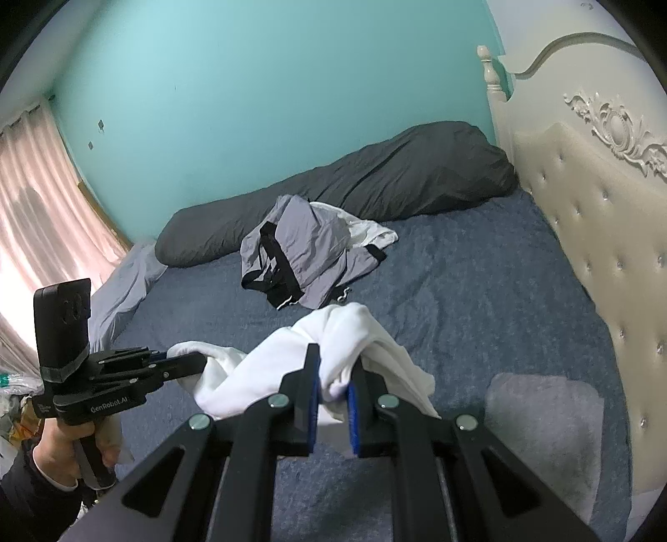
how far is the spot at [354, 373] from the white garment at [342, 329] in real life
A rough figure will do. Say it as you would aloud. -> two centimetres
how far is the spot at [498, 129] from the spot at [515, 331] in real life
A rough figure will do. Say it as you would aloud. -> eighty-six centimetres
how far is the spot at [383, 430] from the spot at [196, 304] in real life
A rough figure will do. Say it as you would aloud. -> one hundred twelve centimetres
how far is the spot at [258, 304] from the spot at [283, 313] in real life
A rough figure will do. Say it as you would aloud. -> thirteen centimetres
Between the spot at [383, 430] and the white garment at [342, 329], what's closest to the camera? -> the spot at [383, 430]
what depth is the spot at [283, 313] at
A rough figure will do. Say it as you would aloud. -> seventy-nine centimetres
